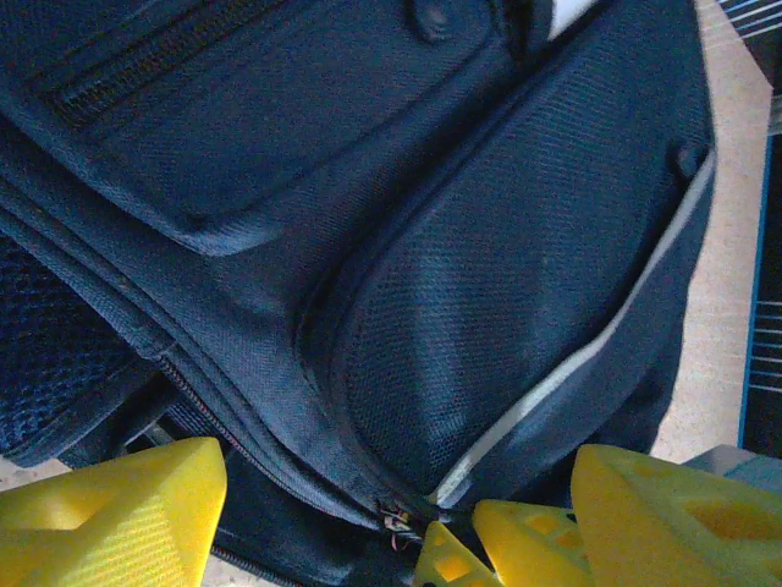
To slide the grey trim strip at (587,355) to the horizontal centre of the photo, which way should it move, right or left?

Left

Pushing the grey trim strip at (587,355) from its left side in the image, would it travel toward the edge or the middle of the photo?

The edge

